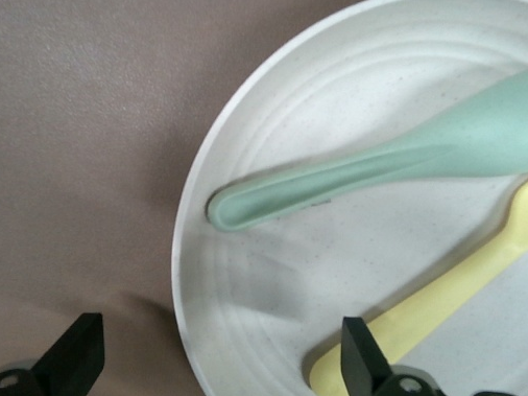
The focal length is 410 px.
The horizontal offset in the image from the tool tip to the spoon at (514, 129) is 4.2 inches right.
Ignoring sideways offset, the plate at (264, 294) is ahead of the fingertips along the approach axis by 0.3 inches.
From where the picture was taken, the spoon at (514, 129) is about 5.7 inches away.
The left-right offset of the plate with respect to the end effector is 0.7 inches right.
